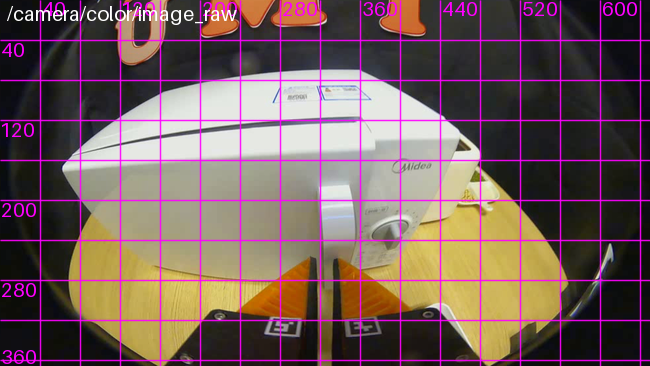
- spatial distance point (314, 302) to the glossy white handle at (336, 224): 5.3 cm.
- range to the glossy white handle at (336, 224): 12.4 cm.
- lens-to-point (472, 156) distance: 25.9 cm.
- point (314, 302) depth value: 9.3 cm.
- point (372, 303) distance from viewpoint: 8.9 cm.
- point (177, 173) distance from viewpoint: 11.5 cm.
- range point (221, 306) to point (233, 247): 14.0 cm.
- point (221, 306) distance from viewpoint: 22.1 cm.
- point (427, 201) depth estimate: 17.2 cm.
